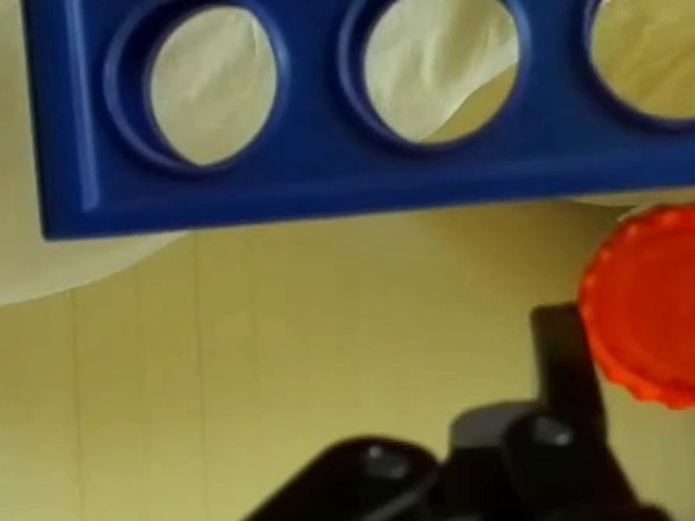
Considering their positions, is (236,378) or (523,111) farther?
(236,378)

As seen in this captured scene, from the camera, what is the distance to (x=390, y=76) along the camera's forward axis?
0.544 m

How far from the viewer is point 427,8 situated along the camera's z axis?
540 mm

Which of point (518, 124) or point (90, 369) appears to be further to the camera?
point (90, 369)

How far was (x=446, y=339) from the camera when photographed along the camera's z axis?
1745 mm

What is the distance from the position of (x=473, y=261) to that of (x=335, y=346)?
29.3 centimetres

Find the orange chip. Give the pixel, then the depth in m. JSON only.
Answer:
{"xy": [691, 307], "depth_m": 0.152}

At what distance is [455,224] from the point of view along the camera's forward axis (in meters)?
1.760

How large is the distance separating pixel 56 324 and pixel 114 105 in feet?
4.243

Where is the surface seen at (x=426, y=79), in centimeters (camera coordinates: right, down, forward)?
(3.9, -8.9, 55.3)

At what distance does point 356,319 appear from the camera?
1651mm

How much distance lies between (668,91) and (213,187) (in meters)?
1.073

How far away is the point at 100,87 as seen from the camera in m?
0.172

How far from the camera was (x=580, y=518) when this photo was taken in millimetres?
102

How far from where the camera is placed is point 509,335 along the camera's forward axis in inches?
71.69

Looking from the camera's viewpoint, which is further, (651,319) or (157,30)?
(157,30)

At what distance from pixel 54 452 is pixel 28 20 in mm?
1294

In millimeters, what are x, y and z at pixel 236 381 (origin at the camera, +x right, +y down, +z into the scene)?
(-145, 162, 1552)
